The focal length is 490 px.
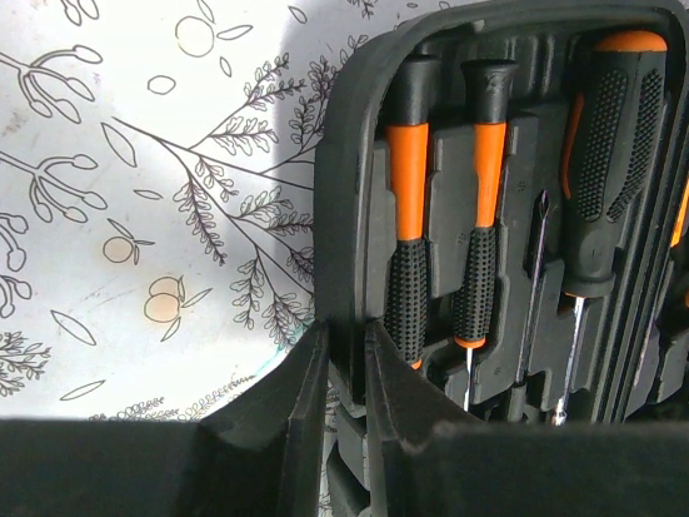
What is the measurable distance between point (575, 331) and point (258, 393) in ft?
0.540

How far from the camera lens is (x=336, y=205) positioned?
0.421ft

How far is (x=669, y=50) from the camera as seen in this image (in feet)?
0.531

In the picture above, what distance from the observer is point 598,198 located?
0.172m

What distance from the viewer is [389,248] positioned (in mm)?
134

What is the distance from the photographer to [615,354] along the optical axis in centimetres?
22.5

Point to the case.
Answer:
(367, 150)

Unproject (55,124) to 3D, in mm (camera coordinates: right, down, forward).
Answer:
(-63, -29, 107)

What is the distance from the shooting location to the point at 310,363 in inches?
4.14

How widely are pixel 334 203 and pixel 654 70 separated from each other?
116 mm

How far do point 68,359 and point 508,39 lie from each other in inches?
5.95

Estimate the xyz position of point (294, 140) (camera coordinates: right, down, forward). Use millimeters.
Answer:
(-14, -33, 137)

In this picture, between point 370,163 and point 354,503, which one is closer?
point 370,163

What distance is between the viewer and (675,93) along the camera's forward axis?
6.71 inches

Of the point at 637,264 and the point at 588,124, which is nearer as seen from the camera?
the point at 588,124

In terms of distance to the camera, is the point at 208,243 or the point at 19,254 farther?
the point at 208,243

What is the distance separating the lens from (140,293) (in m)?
0.129
